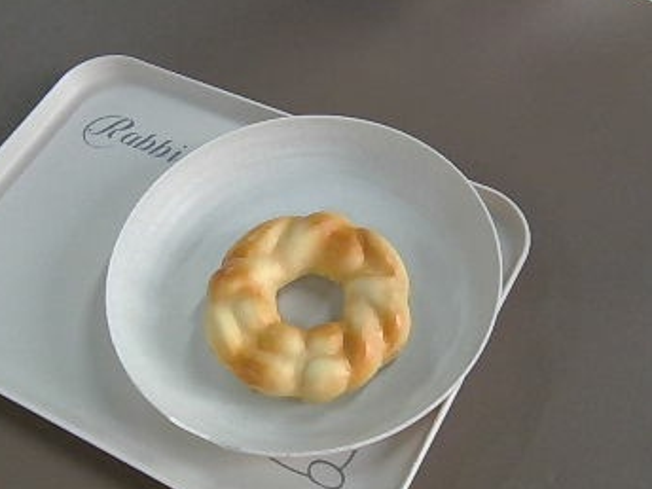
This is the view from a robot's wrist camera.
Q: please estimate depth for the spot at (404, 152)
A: Maybe 47.8 cm.
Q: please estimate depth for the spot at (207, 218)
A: Maybe 48.8 cm.
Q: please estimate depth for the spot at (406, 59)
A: Maybe 55.1 cm.
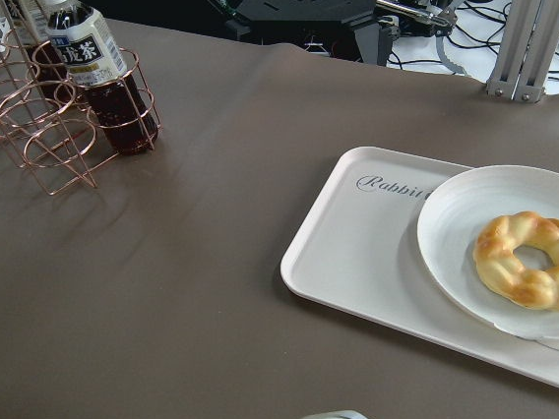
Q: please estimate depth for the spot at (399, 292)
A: Maybe 42.3 cm.
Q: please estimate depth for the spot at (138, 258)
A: Maybe 49.4 cm.
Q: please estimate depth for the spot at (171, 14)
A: Maybe 90.4 cm.
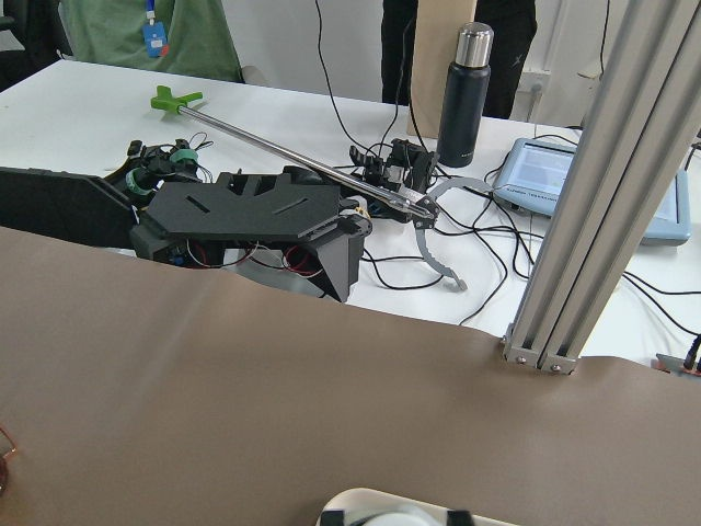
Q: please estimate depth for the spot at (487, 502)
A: Maybe 40.5 cm.
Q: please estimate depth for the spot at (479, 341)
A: Maybe 51.8 cm.
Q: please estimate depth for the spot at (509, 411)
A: Maybe 46.3 cm.
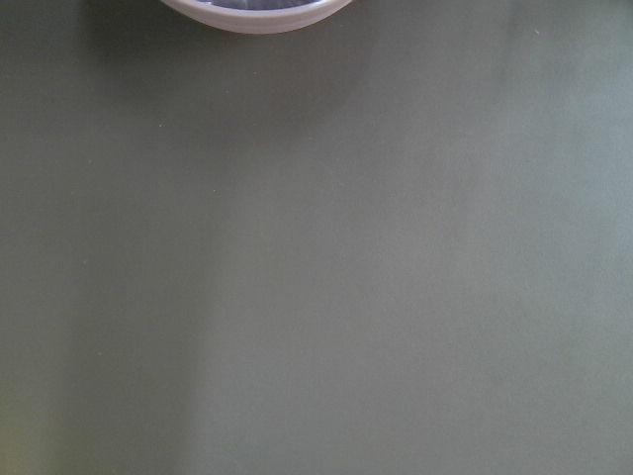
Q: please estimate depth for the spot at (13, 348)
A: Maybe 31.0 cm.
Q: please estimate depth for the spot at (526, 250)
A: Maybe 34.3 cm.
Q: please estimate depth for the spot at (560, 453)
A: Maybe 35.0 cm.
